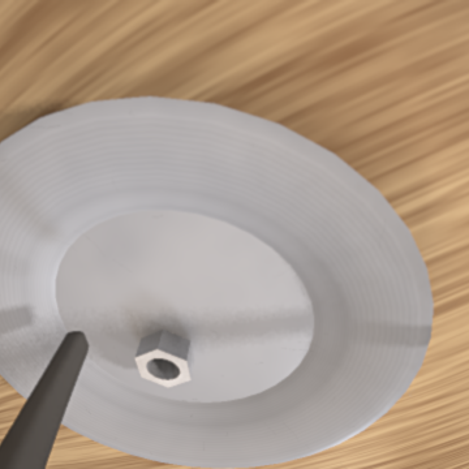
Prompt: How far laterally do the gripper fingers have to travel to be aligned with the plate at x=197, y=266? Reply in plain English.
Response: About 0.023 metres to the left, I think.

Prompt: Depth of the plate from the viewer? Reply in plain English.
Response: The plate sits about 0.113 metres away.

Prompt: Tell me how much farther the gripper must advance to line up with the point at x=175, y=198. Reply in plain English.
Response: Roughly 0.013 metres ahead of the tips.

